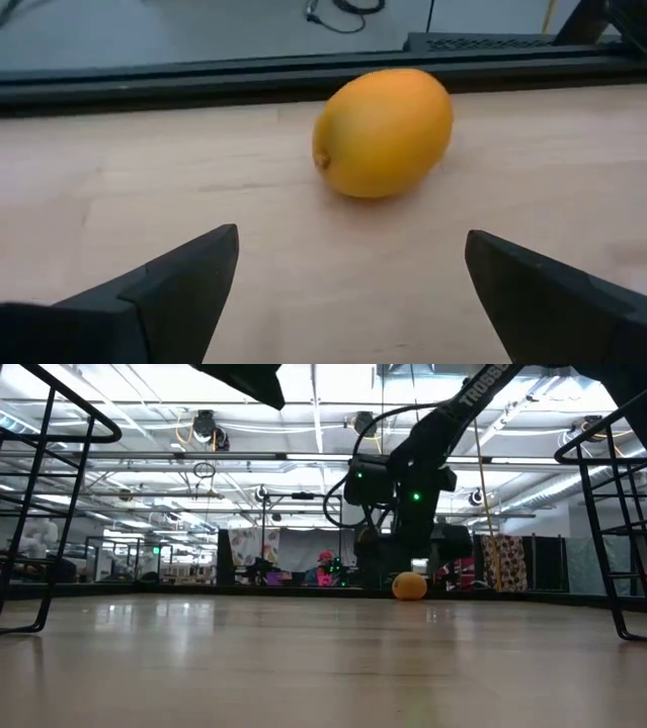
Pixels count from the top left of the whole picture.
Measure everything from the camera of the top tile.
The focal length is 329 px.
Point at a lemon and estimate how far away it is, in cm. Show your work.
Location: (384, 131)
Opposite edges: (314, 134), (450, 134)
Size in pixels = 450 - 314 = 136 px
True size ≈ 6.5 cm
Depth = focal length · true size / size in pixels = 329 · 6.5 / 136 = 15.7 cm
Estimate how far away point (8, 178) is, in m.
0.188
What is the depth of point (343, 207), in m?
0.176
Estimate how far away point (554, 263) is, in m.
0.080
